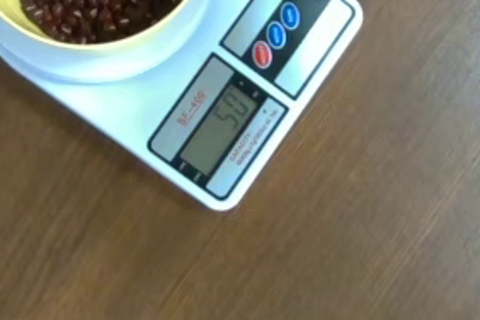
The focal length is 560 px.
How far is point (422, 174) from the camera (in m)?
0.337
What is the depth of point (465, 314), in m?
0.329
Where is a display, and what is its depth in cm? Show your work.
Pixel: (225, 121)
Endpoints: (193, 166), (244, 96)
Apparent size = √((244 - 193)² + (166 - 96)²) = 87 px
Actual size ≈ 5.0 cm
Distance = focal length × actual size / apparent size = 560 × 5.0 / 87 = 32.2 cm
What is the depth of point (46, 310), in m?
0.326
